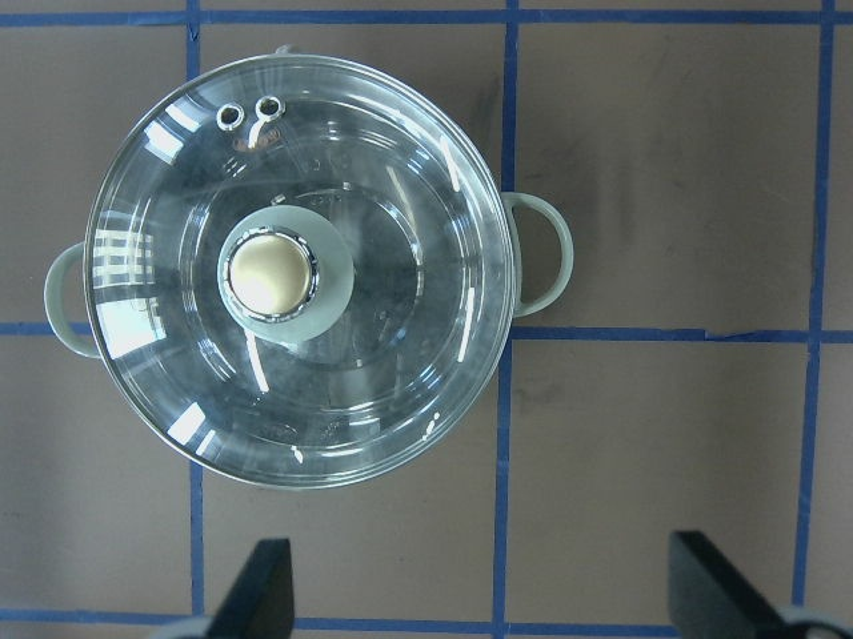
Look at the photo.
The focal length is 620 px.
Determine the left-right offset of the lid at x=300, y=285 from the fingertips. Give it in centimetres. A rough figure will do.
7 to the left
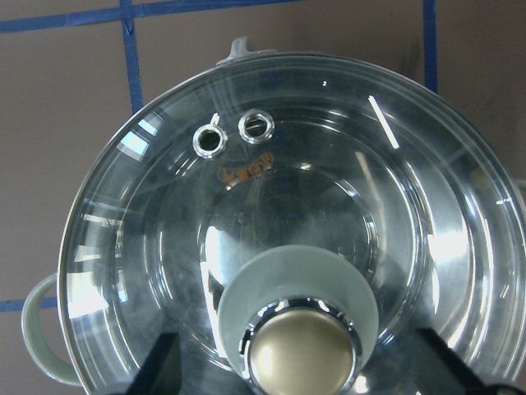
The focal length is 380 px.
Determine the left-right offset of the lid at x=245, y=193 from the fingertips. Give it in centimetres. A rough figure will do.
3 to the left
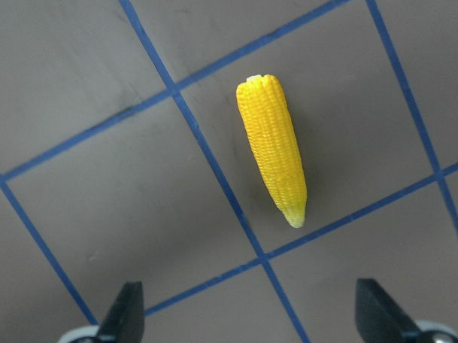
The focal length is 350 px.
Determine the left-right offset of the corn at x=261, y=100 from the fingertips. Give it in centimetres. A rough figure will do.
3 to the right
